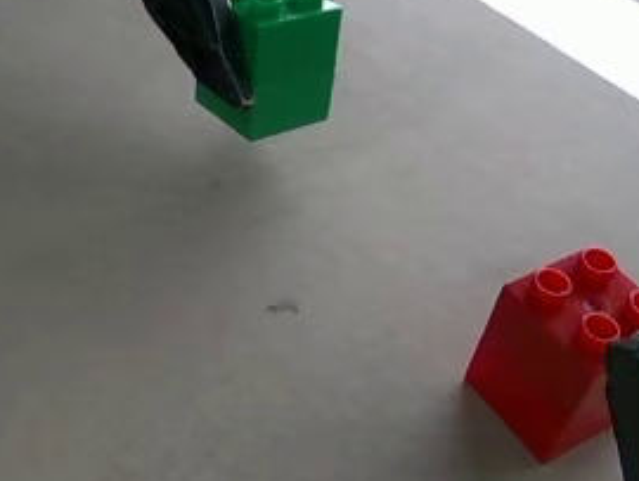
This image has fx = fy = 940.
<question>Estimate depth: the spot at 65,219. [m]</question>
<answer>0.269 m</answer>
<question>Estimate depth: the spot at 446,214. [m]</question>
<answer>0.292 m</answer>
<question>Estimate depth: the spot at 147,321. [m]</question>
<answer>0.246 m</answer>
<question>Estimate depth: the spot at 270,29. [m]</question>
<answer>0.264 m</answer>
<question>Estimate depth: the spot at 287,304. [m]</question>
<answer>0.257 m</answer>
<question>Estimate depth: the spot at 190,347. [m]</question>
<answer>0.242 m</answer>
